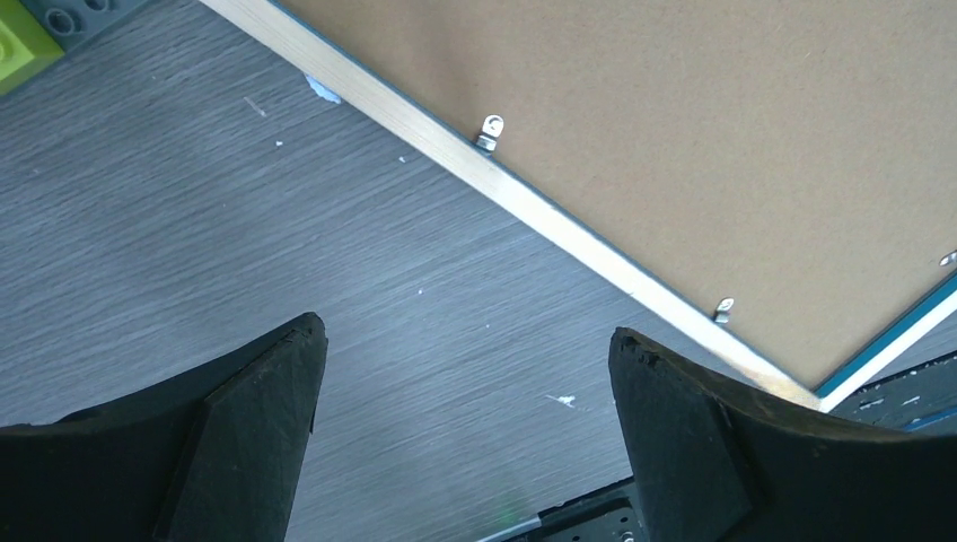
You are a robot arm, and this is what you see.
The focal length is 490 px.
Q1. If this photo were turned upside down, would the metal clip at x=493, y=124 show up to the left or right of the orange-and-green block at x=31, y=50?
A1. Left

Q2. If the camera were pointing due south, would the orange-and-green block at x=31, y=50 be east or west of the metal clip at x=493, y=124?
A2. East

